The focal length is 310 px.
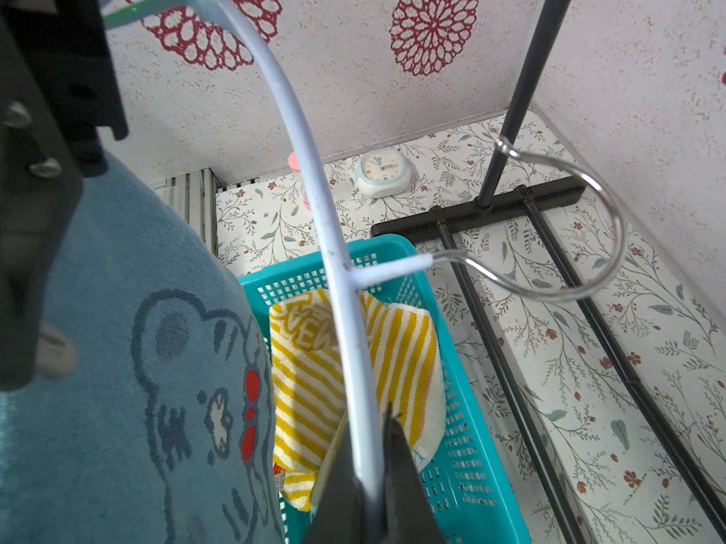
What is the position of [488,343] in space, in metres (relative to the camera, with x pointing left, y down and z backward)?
(-0.172, 0.091, -0.409)

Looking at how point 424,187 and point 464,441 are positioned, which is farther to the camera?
point 424,187

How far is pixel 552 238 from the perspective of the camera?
481mm

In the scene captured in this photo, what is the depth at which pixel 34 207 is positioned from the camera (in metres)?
0.073

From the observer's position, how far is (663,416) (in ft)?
1.166

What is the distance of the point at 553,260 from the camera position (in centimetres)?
47.7

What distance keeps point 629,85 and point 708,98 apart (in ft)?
0.388

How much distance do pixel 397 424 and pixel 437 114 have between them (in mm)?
739

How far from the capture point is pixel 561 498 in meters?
0.326

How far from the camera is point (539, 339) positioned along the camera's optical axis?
1.435 ft

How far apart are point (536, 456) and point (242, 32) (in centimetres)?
44.0

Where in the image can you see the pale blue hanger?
[320, 202]

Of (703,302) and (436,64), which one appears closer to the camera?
(703,302)

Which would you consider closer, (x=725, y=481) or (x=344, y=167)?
(x=725, y=481)

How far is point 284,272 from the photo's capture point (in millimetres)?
407

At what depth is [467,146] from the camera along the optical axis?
0.628m

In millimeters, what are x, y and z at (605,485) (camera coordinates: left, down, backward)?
(-289, 238, -354)

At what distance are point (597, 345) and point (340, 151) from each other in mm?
603
